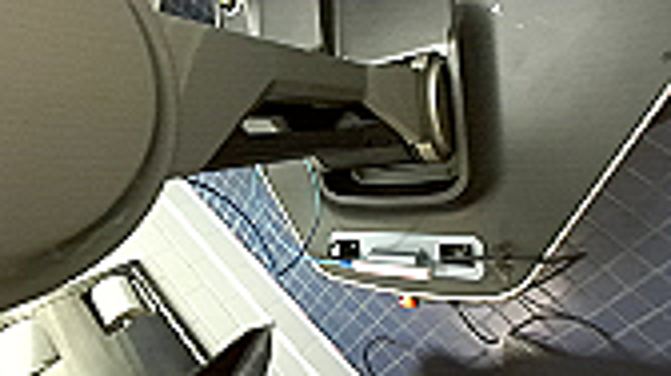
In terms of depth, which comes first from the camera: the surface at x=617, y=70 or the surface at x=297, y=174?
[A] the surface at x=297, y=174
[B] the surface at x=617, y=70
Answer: B
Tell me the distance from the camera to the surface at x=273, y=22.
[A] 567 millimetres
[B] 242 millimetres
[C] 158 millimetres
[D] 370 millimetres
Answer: A
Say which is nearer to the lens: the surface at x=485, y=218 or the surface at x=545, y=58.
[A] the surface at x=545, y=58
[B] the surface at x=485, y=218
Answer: A
